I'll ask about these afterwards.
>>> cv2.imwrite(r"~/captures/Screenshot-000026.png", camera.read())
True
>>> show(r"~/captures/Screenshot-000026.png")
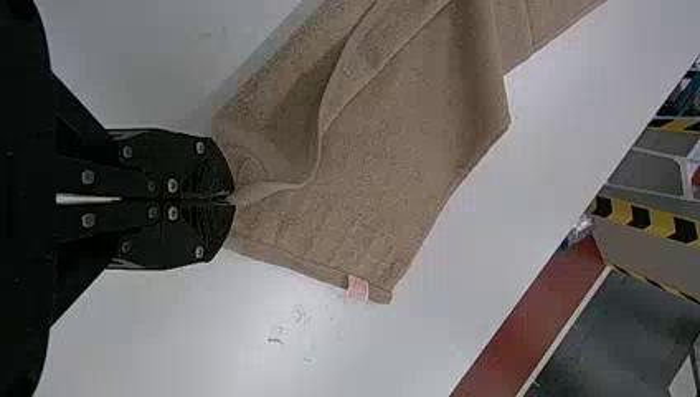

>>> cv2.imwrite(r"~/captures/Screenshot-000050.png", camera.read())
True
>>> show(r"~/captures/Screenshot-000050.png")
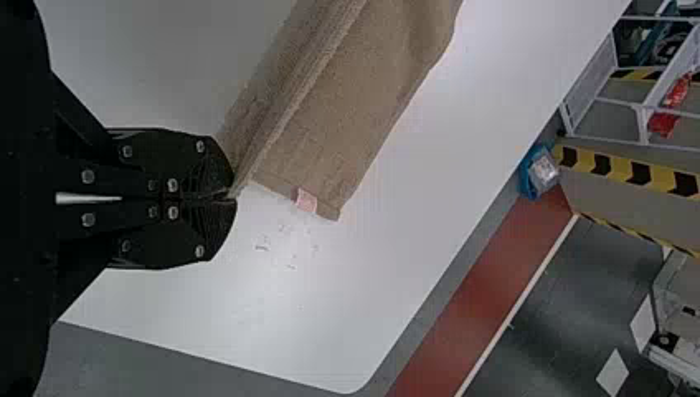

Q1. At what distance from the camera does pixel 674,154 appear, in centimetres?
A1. 181.8 cm

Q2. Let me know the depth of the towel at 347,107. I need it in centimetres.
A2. 38.9 cm

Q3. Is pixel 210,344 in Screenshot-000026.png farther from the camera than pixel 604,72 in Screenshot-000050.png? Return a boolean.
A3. false

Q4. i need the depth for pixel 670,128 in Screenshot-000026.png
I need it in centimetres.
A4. 207.6 cm

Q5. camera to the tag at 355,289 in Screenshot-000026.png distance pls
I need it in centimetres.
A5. 36.9 cm

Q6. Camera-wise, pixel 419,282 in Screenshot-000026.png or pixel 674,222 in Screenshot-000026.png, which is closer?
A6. pixel 419,282 in Screenshot-000026.png

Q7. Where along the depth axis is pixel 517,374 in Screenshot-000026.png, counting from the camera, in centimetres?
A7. 255.3 cm

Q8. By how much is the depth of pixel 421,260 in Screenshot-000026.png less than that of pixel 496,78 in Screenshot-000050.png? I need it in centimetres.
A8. 10.8 cm

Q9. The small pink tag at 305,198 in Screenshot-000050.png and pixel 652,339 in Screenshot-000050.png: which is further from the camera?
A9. pixel 652,339 in Screenshot-000050.png

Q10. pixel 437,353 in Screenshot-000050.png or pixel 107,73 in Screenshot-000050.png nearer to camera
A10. pixel 107,73 in Screenshot-000050.png

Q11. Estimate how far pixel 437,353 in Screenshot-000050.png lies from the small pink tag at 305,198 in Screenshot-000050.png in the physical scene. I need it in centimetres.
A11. 243.7 cm

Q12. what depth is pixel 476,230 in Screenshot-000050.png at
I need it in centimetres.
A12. 221.8 cm

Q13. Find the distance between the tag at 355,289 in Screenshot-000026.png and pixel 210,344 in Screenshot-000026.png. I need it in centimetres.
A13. 14.4 cm

